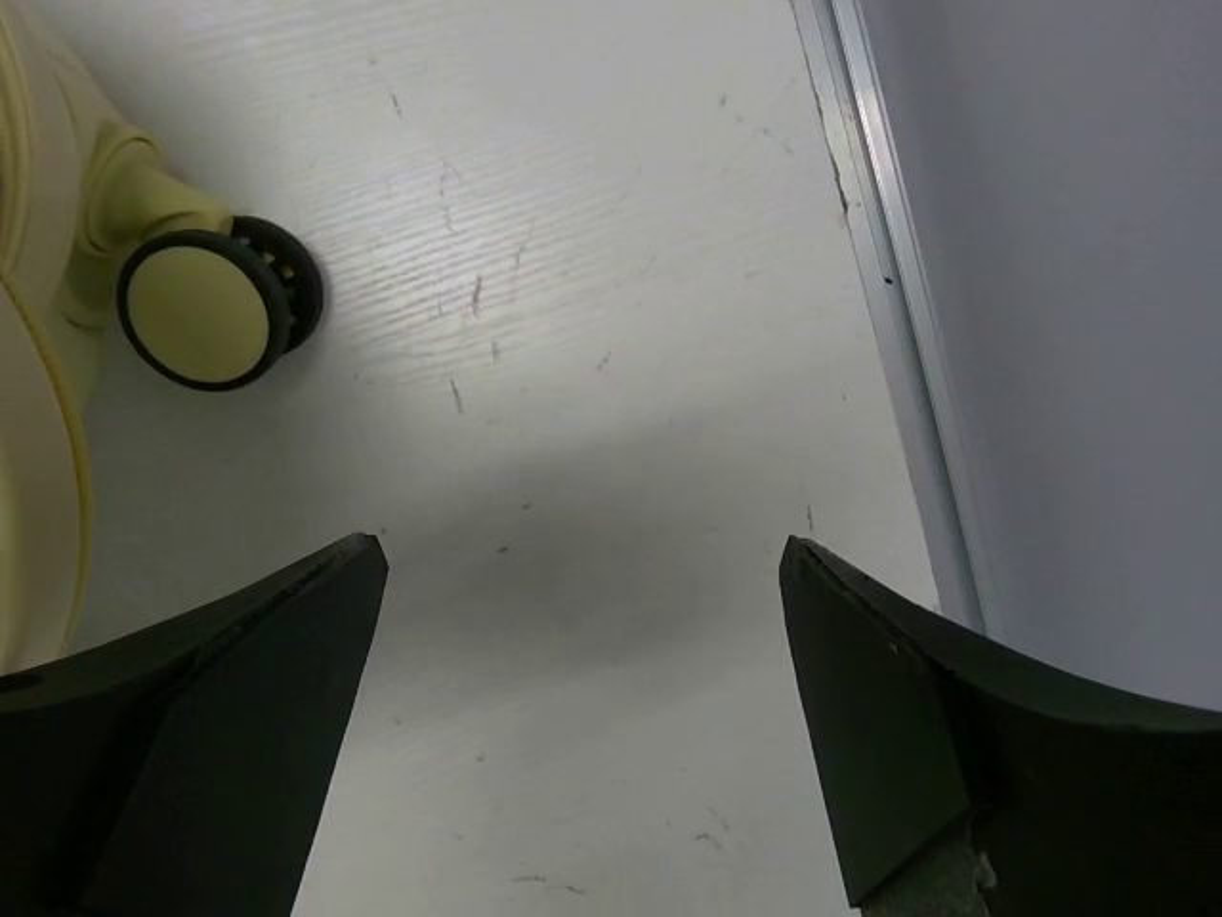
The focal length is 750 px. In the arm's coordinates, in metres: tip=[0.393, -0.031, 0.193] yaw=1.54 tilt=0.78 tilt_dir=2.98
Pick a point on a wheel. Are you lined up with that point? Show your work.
Wheel: pixel (201, 310)
Spot straight below the gripper: (542, 461)
Offset right in the image ≈ -0.119 m
Offset up in the image ≈ 0.057 m
Image right, in the arm's axes = (cos(yaw), sin(yaw)) = (cos(1.54), sin(1.54)) = (0.031, 1.000)
Image up, in the arm's axes = (-sin(yaw), cos(yaw)) = (-1.000, 0.031)
Move = offset right × image right + offset up × image up = -0.119 × (0.031, 1.000) + 0.057 × (-1.000, 0.031) = (-0.061, -0.117) m
New position = tip + move = (0.393, -0.031) + (-0.061, -0.117) = (0.332, -0.148) m
Length of the move = √((-0.061)² + (-0.117)²) = 0.132 m
Lined up (within 0.02 m)? 0.132 ≥ 0.02, so no
